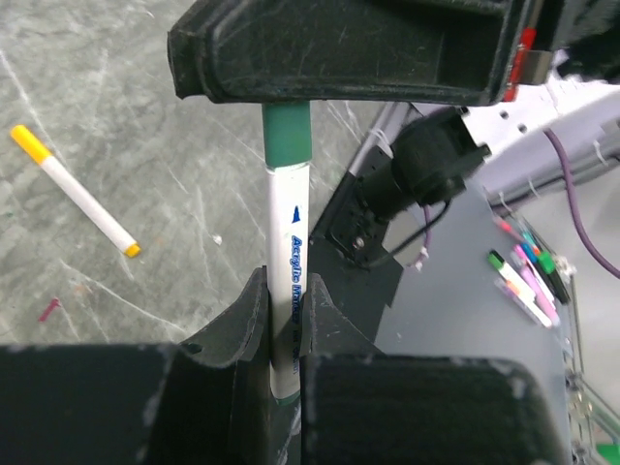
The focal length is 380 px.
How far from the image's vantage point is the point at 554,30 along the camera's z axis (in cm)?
10.3

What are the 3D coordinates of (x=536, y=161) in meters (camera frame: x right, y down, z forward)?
(0.401, -0.130, 0.661)

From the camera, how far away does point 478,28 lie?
0.323 feet

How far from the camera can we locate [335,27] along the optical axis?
81mm

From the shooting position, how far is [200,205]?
34.4 centimetres

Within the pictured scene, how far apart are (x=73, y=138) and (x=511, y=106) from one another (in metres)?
0.390

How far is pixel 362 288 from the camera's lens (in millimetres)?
418

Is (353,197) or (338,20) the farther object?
(353,197)

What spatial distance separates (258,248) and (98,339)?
15.5 cm

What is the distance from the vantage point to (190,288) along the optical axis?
307mm

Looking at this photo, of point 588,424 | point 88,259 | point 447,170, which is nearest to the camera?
point 88,259

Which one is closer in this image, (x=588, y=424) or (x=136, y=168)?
(x=136, y=168)

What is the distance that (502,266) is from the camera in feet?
2.033

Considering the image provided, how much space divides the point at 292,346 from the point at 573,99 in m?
0.397

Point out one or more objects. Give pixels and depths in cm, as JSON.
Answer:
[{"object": "small dark green plastic cap", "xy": [288, 130], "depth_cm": 9.5}, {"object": "yellow cap", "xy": [31, 144], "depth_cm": 27.1}, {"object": "slim white plastic marker pen", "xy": [289, 242], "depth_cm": 10.9}, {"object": "grey marbled desk", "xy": [144, 87], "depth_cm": 36.0}]

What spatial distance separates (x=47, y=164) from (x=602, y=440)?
84.3 centimetres

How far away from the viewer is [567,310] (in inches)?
28.57

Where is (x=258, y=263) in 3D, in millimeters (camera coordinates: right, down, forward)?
(-47, 27, 356)
